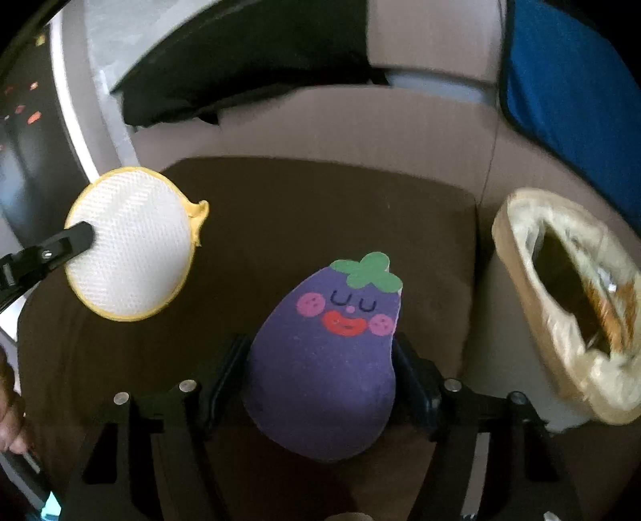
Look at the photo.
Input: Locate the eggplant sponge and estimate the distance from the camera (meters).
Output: (327,360), 0.09 metres
